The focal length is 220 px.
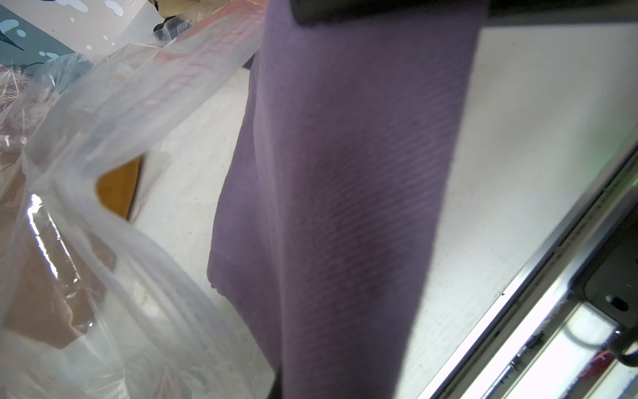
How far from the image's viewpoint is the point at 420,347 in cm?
18.1

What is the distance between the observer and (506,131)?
19.5 cm

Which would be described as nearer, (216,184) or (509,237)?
(509,237)

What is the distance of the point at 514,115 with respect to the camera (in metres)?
0.20

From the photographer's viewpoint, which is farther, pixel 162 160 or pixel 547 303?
pixel 162 160

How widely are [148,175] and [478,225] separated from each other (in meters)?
0.41

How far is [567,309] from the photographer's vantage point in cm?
16.0

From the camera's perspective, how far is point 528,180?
0.18 metres

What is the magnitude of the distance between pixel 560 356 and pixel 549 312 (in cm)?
2.7

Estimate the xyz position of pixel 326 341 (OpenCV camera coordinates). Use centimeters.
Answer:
(0.3, 3.7, 6.1)

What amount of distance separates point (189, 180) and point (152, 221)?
0.243 ft

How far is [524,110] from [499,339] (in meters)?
0.18

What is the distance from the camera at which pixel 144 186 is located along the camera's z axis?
322mm

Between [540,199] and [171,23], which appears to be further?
[171,23]

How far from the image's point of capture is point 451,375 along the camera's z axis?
0.17 m

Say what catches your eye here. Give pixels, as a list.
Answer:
- vacuum bag (114,114)
- purple trousers (345,207)

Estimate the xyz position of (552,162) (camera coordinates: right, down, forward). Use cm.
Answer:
(19.0, -2.5, 18.0)

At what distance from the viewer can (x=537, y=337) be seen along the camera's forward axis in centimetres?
16.2
